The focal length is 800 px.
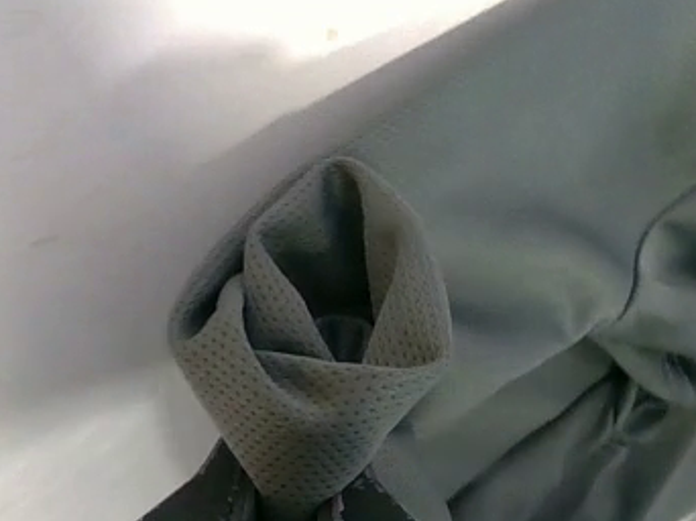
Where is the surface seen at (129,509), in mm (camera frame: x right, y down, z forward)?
(-47, 54, 166)

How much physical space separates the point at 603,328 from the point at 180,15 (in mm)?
144

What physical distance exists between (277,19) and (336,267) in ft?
0.147

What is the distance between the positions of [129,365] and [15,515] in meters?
0.038

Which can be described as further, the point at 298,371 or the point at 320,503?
the point at 298,371

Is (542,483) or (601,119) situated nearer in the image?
(601,119)

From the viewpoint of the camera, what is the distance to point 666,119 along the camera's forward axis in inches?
8.24

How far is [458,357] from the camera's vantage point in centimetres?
18.7

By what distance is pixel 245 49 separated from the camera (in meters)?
0.140

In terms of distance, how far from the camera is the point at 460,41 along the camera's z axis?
0.165 m

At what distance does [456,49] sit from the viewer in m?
0.165

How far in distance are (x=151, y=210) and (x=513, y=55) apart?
8.3 centimetres

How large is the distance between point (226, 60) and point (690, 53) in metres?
0.125

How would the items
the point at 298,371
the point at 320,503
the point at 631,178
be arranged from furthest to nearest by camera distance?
1. the point at 631,178
2. the point at 298,371
3. the point at 320,503

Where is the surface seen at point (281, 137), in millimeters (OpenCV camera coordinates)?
(-12, -22, 151)

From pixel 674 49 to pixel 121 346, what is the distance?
14.9 centimetres

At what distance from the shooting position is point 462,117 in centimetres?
17.0

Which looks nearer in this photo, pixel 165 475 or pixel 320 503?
pixel 320 503

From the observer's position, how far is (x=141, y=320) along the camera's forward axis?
0.491 feet

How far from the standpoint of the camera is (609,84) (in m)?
0.192

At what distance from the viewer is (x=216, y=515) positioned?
92 millimetres

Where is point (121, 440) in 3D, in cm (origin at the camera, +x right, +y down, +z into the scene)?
(-4.6, 3.7, 15.8)

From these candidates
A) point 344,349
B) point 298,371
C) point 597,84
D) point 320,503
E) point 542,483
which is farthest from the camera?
point 542,483
